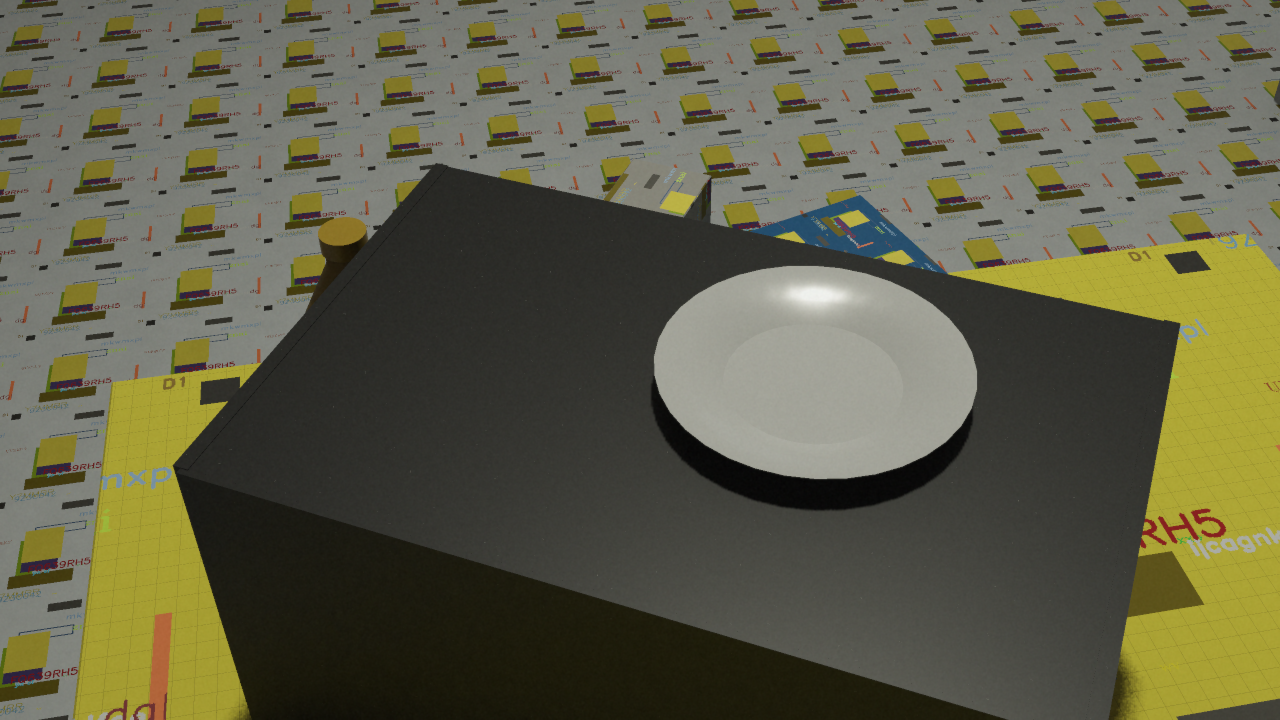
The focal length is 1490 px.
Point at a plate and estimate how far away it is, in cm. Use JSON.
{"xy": [815, 372], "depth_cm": 78.6}
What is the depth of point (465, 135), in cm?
272.3
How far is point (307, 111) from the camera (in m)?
2.792
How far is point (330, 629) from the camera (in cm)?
78.2
